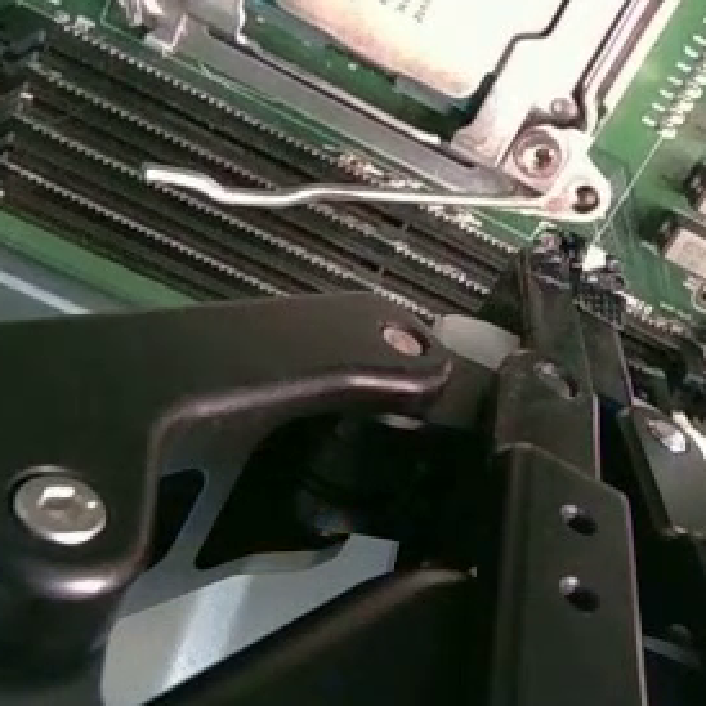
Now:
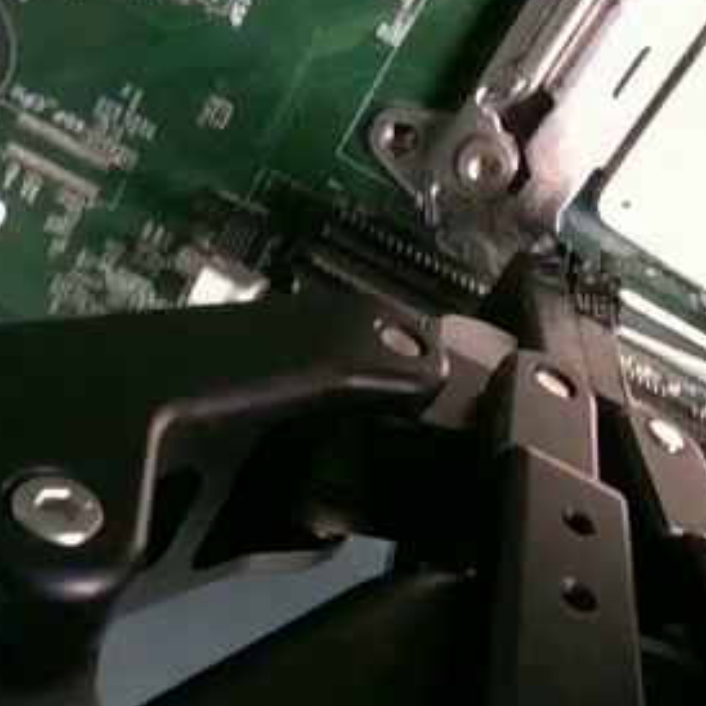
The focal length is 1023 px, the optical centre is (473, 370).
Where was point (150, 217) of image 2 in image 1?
out of view
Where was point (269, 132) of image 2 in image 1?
out of view
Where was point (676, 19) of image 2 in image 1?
out of view
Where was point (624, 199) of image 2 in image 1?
out of view
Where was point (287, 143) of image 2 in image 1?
out of view
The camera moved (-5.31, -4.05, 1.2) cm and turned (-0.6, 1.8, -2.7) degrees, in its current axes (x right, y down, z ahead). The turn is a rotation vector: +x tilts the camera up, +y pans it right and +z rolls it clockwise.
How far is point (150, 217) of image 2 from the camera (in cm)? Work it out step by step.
Same point in image 1: out of view, so can't triangulate
Estimated depth: about 16.3 cm
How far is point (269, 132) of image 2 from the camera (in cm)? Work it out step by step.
Same point in image 1: out of view, so can't triangulate
Estimated depth: about 15.6 cm
